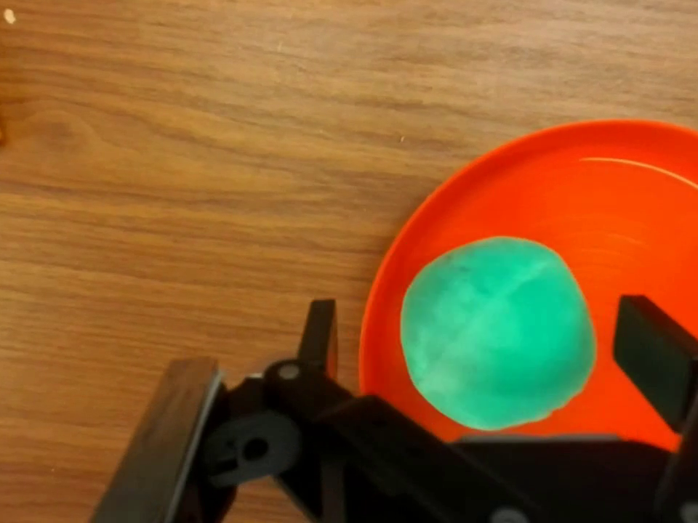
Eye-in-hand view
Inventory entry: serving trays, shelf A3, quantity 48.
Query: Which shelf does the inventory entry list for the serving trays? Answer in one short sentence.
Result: The serving trays are listed on shelf A3.
Query: How far away from the viewer does the surface at (185, 299) sit (centimeters)? A rough figure will do. Write numbers in words.
Result: twenty-four centimetres
Query: Tell me if the surface at (152, 493) is farther away than the surface at (617, 111). Write 1 for yes and 0 for no.
Result: 0
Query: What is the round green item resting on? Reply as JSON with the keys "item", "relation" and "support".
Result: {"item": "round green item", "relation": "on", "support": "orange-red plate"}
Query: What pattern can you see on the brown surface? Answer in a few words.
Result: Streaky wood grain
Query: Is the orange-red plate seen at (689, 219) more distant from the camera than 44 centimetres? Write 1 for yes and 0 for no.
Result: 0
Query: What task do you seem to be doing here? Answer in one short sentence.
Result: I seem to be picking up or putting down a rounded green item with my gripper.
